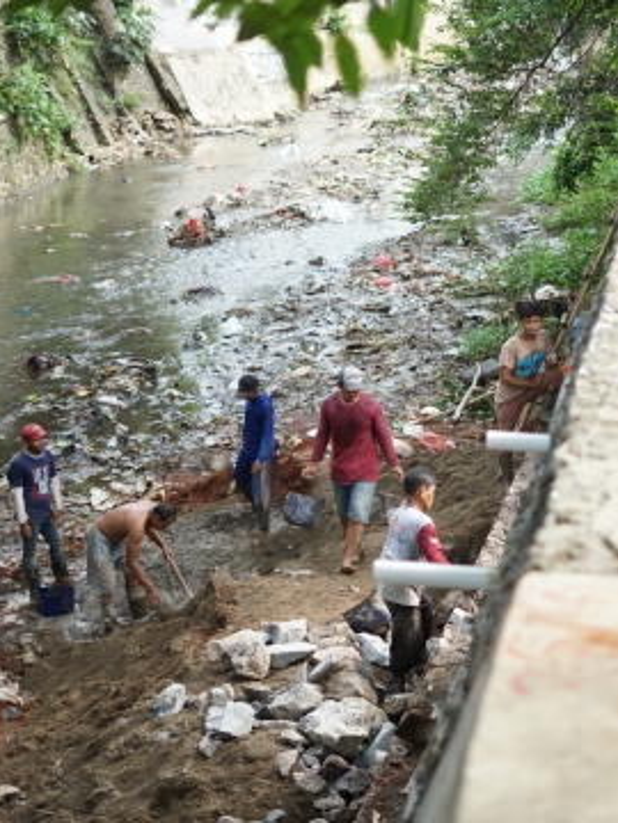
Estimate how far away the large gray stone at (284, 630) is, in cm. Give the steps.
Edge pixels: (265, 632), (308, 626)
Physical span ≈ 21.3 cm
Apparent span = √((308 − 265)² + (632 − 626)²) = 43 px
Focal length ≈ 1340 px
Depth = focal length × physical span ÷ apparent span = 1340 × 21.3 ÷ 43 = 663.8 cm
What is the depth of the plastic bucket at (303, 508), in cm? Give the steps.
Edge pixels: (283, 507), (320, 514)
Physical span ≈ 25.9 cm
Apparent span = √((320 − 283)² + (514 − 507)²) = 38 px
Depth = focal length × physical span ÷ apparent span = 1340 × 25.9 ÷ 38 = 913.3 cm
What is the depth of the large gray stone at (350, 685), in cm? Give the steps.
Edge pixels: (322, 686), (376, 692)
Physical span ≈ 24.8 cm
Apparent span = √((376 − 322)² + (692 − 686)²) = 54 px
Depth = focal length × physical span ÷ apparent span = 1340 × 24.8 ÷ 54 = 615.4 cm
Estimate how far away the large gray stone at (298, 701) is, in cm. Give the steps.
Edge pixels: (272, 716), (319, 686)
Physical span ≈ 24.8 cm
Apparent span = √((319 − 272)² + (716 − 686)²) = 56 px
Depth = focal length × physical span ÷ apparent span = 1340 × 24.8 ÷ 56 = 593.4 cm
